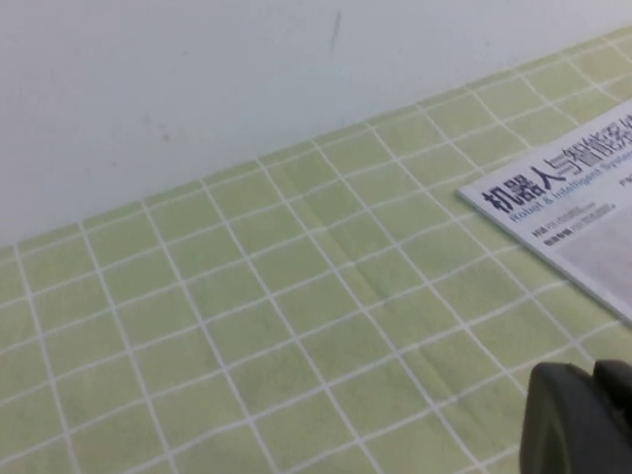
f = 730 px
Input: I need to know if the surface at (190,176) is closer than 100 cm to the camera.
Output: yep
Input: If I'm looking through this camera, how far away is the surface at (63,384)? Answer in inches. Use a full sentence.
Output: Looking through the camera, the surface at (63,384) is about 18.1 in away.
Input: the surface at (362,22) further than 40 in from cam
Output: nope
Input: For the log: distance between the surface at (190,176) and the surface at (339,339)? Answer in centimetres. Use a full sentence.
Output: Measured point to point, the surface at (190,176) and the surface at (339,339) are 20.8 cm apart.
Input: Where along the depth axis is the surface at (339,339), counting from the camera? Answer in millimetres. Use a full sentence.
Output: In this image, the depth of the surface at (339,339) is roughly 472 mm.
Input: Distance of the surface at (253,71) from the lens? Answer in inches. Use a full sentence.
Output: The depth of the surface at (253,71) is 22.1 in.
